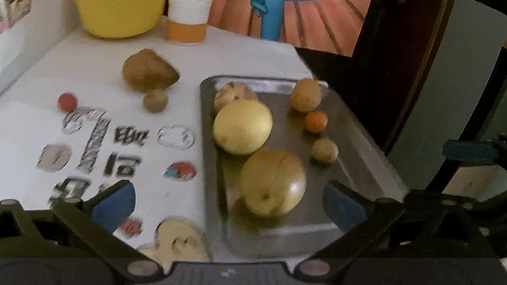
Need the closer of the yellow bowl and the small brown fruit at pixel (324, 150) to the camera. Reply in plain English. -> Closer: the small brown fruit
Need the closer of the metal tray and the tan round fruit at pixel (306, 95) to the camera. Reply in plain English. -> Closer: the metal tray
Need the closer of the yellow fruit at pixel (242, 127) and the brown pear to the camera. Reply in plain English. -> Closer: the brown pear
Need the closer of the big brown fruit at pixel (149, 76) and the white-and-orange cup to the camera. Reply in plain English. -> Closer: the big brown fruit
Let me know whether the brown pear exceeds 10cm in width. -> No.
